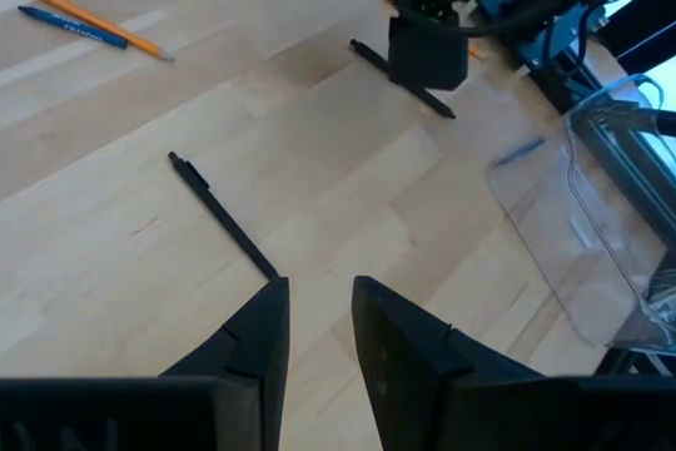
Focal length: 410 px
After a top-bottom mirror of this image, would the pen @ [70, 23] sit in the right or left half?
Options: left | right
left
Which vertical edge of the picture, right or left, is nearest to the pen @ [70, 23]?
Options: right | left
left
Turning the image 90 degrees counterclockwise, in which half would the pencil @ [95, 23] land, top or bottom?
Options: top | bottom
bottom
